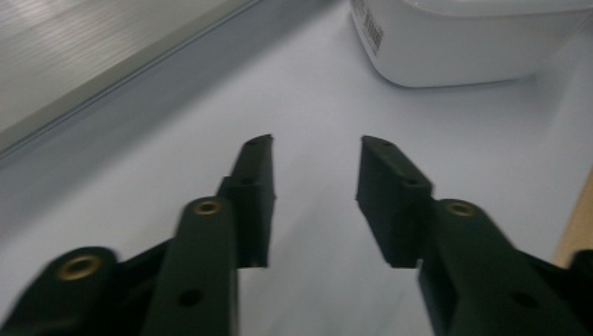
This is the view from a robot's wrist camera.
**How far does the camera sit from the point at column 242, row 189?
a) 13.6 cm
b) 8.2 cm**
b)

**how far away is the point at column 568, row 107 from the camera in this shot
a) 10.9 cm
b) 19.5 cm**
b)

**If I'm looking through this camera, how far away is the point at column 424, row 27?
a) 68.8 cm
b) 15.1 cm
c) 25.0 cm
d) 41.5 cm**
b)

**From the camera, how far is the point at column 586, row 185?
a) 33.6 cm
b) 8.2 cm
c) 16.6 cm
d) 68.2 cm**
c)

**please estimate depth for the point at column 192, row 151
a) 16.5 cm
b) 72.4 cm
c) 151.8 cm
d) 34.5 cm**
a)

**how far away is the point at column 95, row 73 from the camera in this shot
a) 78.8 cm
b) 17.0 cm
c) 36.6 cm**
b)

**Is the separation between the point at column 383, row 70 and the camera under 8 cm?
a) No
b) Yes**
a)

